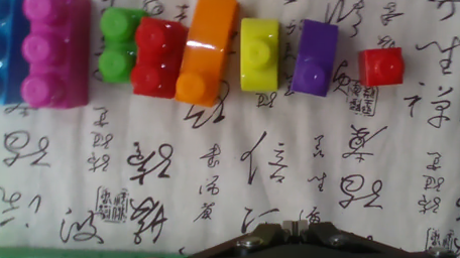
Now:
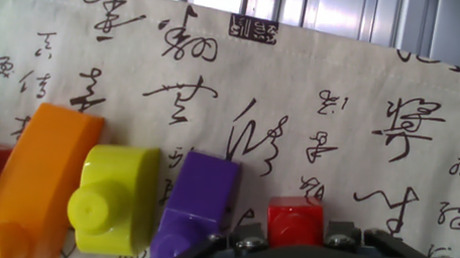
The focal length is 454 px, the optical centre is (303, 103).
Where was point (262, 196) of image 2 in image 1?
[352, 50]
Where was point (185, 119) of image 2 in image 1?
[294, 0]
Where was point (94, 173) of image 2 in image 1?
[251, 33]
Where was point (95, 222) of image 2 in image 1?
[262, 60]
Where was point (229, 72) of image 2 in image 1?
out of view
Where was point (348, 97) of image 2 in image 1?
out of view
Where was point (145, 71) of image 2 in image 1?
out of view
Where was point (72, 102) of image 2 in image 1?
out of view
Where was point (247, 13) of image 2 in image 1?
out of view
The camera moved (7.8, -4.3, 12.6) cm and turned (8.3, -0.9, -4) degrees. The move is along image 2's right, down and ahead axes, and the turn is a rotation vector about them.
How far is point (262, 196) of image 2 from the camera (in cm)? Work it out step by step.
In image 1: (352, 50)
Lens distortion: small
Corrected for the turn = (352, 50) rotated by (-8.3, 0.9, 4) degrees = (360, 120)
Shift in x = 360 - 262 = 98 px
Pixels from centre = 360 - 303 = 57 px
Depth = (focal length * move right - pixels from centre * move ahead) / shift = (454 * 7.8 - 57 * 12.6) / 98 = (3541.2 - 718.2) / 98 = 2823 / 98 = 28.8 cm
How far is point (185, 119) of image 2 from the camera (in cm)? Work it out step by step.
In image 1: (294, 0)
Lens distortion: small
Corrected for the turn = (294, 0) rotated by (-8.3, 0.9, 4) degrees = (306, 67)
Shift in x = 306 - 185 = 121 px
Pixels from centre = 306 - 303 = 3 px
Depth = (focal length * move right - pixels from centre * move ahead) / shift = (454 * 7.8 - 3 * 12.6) / 121 = (3541.2 - 37.8) / 121 = 3503.4 / 121 = 29.0 cm
